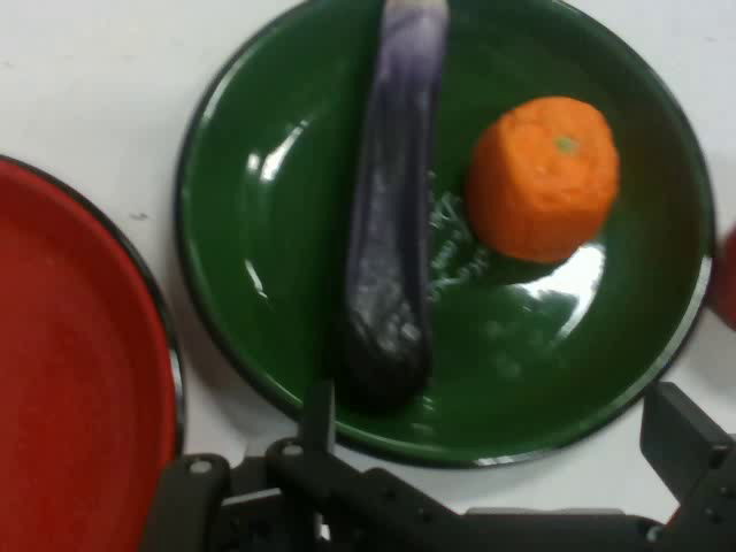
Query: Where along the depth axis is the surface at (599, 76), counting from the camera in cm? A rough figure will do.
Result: 32
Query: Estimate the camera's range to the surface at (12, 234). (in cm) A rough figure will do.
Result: 30
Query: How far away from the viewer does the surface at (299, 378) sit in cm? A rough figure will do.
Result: 28
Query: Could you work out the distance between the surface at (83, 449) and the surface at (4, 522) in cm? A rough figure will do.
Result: 4
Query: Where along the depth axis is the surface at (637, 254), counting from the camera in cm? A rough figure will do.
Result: 31
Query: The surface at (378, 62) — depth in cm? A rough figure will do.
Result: 30
